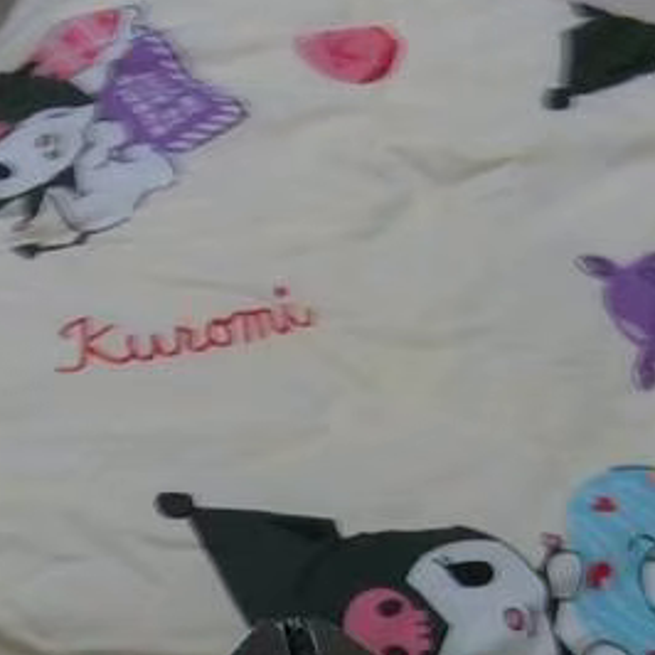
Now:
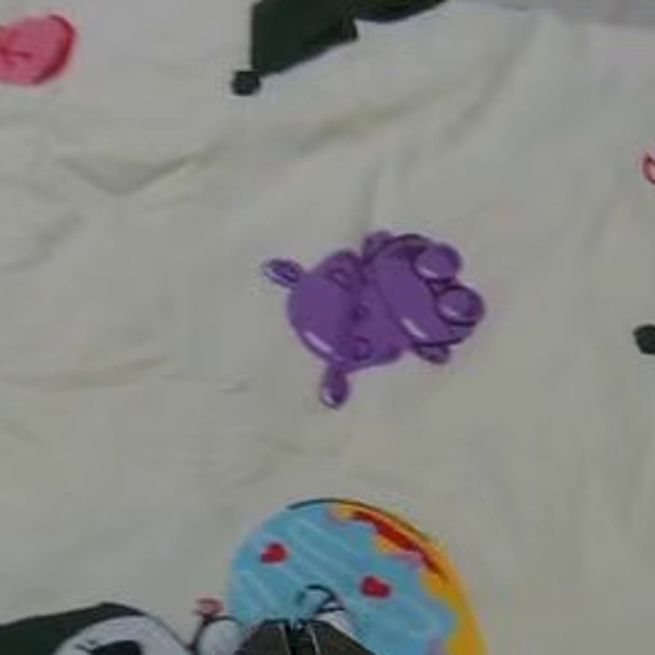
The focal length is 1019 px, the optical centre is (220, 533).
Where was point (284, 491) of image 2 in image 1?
[606, 455]
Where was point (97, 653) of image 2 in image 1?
[452, 568]
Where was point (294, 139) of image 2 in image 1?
[604, 152]
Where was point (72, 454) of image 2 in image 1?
[413, 400]
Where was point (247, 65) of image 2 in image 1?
[558, 84]
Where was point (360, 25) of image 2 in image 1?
out of view
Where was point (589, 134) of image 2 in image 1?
out of view
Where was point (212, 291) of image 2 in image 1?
[532, 276]
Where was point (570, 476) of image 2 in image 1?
out of view
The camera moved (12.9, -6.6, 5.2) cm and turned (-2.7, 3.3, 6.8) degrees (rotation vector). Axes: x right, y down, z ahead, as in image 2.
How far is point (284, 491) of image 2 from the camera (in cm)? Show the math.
Match in image 1: (606, 455)
Lens distortion: small
Corrected for the turn = (606, 455) rotated by (2.7, -3.3, -6.8) degrees = (528, 367)
Shift in x = 528 - 284 = 244 px
Pixels from centre = 528 - 220 = 308 px
Depth = (focal length * move right - pixels from centre * move ahead) / shift = (1019 * 12.9 - 308 * 5.2) / 244 = (13145.1 - 1601.6) / 244 = 11543.5 / 244 = 47.3 cm
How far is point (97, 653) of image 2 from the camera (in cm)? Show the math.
Match in image 1: (452, 568)
Lens distortion: small
Corrected for the turn = (452, 568) rotated by (2.7, -3.3, -6.8) degrees = (391, 496)
Shift in x = 391 - 97 = 294 px
Pixels from centre = 391 - 220 = 171 px
Depth = (focal length * move right - pixels from centre * move ahead) / shift = (1019 * 12.9 - 171 * 5.2) / 294 = (13145.1 - 889.2) / 294 = 12255.9 / 294 = 41.7 cm
